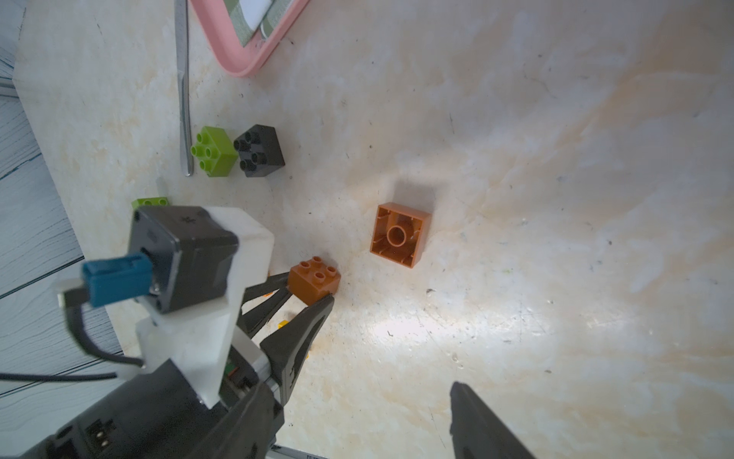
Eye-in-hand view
The side offset from the fingertips to the black brick works out to eight centimetres to the left.
The forward offset of the black brick from the gripper's fingertips along the gripper's pointing direction is fifteen centimetres.
